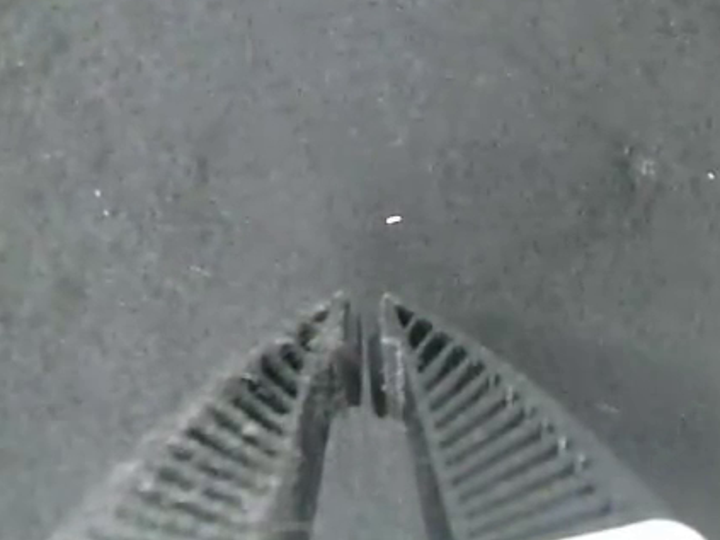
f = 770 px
Give me the depth of the spot at pixel x=482, y=130. Report lengths in centimeters. Digits only. 14.5
What distance is the spot at pixel x=295, y=418 from the camera at? Report lengths in centimeters. Digits only. 10.0
Which one is more distant from the lens: the spot at pixel x=586, y=450 or the spot at pixel x=239, y=353? spot at pixel x=239, y=353
